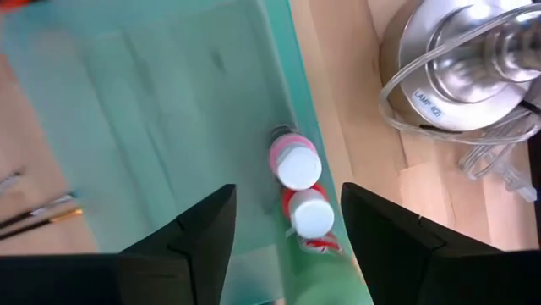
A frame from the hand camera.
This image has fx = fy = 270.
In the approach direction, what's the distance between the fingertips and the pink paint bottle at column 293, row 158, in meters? roughly 0.056 m
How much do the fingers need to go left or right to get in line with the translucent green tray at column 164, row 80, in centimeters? 10.5 cm left
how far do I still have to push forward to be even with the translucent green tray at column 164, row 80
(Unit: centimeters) roughly 15.7 cm
